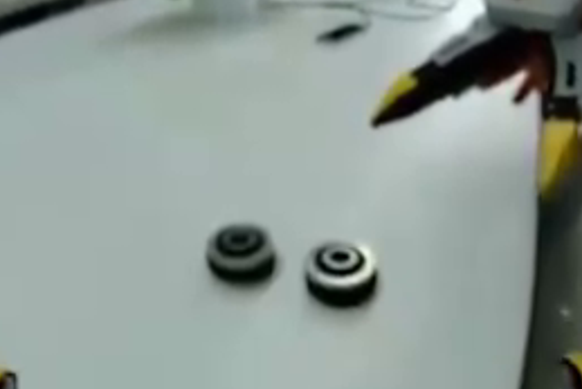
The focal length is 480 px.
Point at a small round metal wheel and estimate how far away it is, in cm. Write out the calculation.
Location: (239, 250)
Edges: (207, 255), (275, 255)
Size in pixels = 275 - 207 = 68 px
Physical size: about 4.1 cm
Depth = focal length * physical size / size in pixels = 480 * 4.1 / 68 = 28.9 cm
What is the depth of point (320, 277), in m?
0.261
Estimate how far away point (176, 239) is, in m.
0.324
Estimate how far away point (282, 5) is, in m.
1.069
